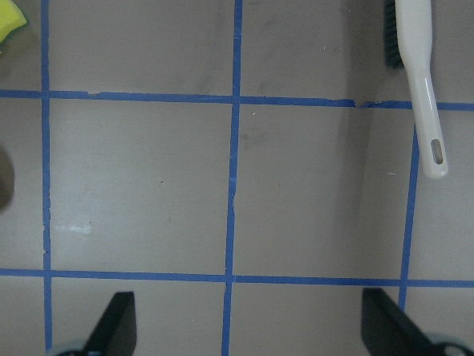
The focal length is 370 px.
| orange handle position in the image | orange handle not found |
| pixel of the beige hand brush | <422, 59> |
